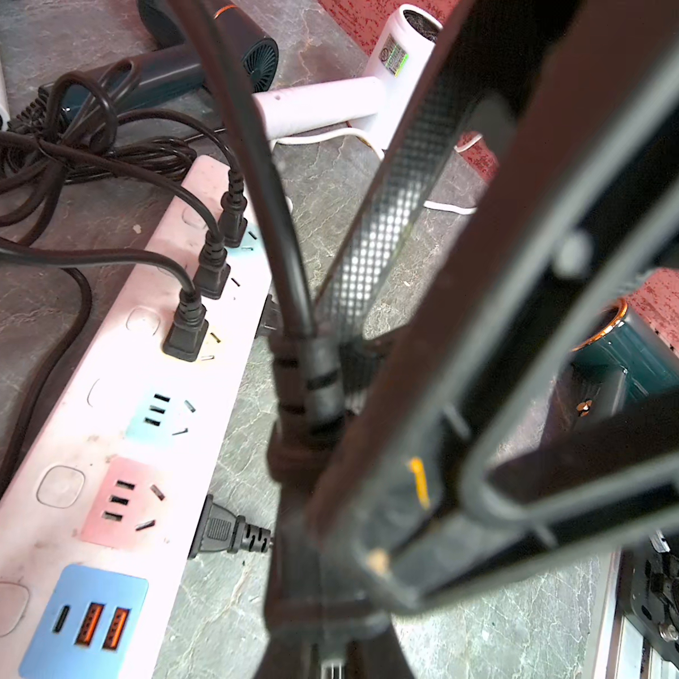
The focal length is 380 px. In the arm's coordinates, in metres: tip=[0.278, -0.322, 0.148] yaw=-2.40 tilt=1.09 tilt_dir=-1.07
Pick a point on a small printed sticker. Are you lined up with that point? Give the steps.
Small printed sticker: at (394, 57)
Spot straight below the gripper: (224, 577)
Gap right in the image ≈ 0.088 m
Gap up in the image ≈ 0.413 m
Image right, in the arm's axes = (cos(yaw), sin(yaw)) = (cos(-2.40), sin(-2.40)) = (-0.737, -0.675)
Image up, in the arm's axes = (-sin(yaw), cos(yaw)) = (0.675, -0.737)
Move = gap right · image right + gap up · image up = 0.088 · (-0.737, -0.675) + 0.413 · (0.675, -0.737) = (0.214, -0.364) m
New position = tip + move = (0.278, -0.322) + (0.214, -0.364) = (0.492, -0.686) m
Length of the move = √(0.214² + (-0.364)²) = 0.422 m
Lined up (within 0.02 m)? 0.422 ≥ 0.02, so no
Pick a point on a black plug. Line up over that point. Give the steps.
Black plug: at (187, 333)
Spot straight below the gripper: (224, 577)
Gap right in the image ≈ -0.044 m
Gap up in the image ≈ 0.103 m
Image right, in the arm's axes = (cos(yaw), sin(yaw)) = (cos(-2.40), sin(-2.40)) = (-0.737, -0.675)
Image up, in the arm's axes = (-sin(yaw), cos(yaw)) = (0.675, -0.737)
Move = gap right · image right + gap up · image up = -0.044 · (-0.737, -0.675) + 0.103 · (0.675, -0.737) = (0.102, -0.046) m
New position = tip + move = (0.278, -0.322) + (0.102, -0.046) = (0.380, -0.368) m
Length of the move = √(0.102² + (-0.046)²) = 0.112 m
Lined up before the move (within 0.02 m)? 0.112 ≥ 0.02, so no
